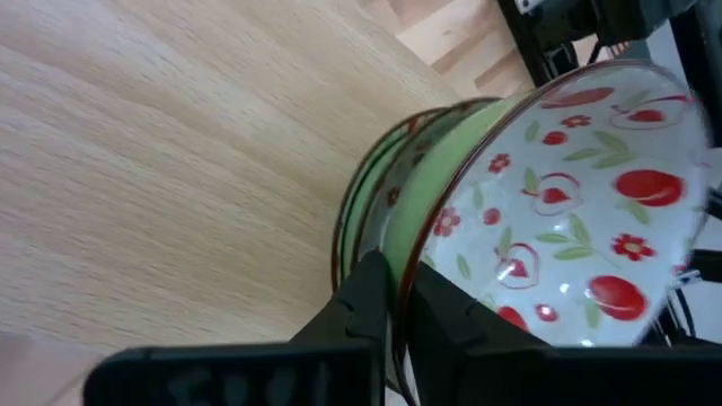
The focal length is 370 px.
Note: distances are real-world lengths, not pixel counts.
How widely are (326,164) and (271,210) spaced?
0.038 m

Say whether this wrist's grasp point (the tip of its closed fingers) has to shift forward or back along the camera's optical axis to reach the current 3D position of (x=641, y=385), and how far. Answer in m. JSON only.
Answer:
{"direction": "back", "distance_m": 0.072}

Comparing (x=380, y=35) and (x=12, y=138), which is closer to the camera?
(x=12, y=138)

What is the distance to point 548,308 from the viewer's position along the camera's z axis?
0.507 ft

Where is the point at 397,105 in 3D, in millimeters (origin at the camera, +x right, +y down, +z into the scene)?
(20, -60, 214)

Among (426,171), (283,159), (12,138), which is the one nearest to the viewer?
(426,171)

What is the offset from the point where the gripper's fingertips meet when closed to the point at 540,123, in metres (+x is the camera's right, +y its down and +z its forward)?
(0.052, -0.048, 0.018)

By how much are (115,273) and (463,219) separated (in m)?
0.142

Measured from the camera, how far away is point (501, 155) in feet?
0.442

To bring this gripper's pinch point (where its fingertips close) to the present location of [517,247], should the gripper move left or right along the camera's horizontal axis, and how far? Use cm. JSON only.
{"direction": "right", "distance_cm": 5.5}

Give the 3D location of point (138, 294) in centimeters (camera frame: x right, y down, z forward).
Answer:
(-9.6, 3.7, 15.3)

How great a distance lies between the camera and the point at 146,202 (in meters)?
0.154

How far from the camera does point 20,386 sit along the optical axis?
0.244 m

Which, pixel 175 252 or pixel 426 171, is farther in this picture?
pixel 175 252

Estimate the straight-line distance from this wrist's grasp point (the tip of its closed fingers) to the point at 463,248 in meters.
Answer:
0.045

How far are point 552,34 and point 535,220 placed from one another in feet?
1.246

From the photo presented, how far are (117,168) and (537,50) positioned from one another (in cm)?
47.7

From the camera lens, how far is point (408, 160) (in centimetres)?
11.8

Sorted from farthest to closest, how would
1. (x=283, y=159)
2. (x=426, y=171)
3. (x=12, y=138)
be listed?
(x=283, y=159) → (x=12, y=138) → (x=426, y=171)

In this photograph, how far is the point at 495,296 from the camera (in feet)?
0.501

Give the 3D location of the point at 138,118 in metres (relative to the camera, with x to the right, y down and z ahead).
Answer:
(-0.095, -0.037, 0.152)

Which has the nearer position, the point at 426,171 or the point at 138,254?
the point at 426,171

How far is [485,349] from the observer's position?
0.187 ft

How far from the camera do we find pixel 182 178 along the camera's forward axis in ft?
0.526

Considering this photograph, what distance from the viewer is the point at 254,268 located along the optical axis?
17.7 centimetres

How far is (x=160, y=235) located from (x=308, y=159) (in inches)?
3.01

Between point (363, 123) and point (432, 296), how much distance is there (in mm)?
143
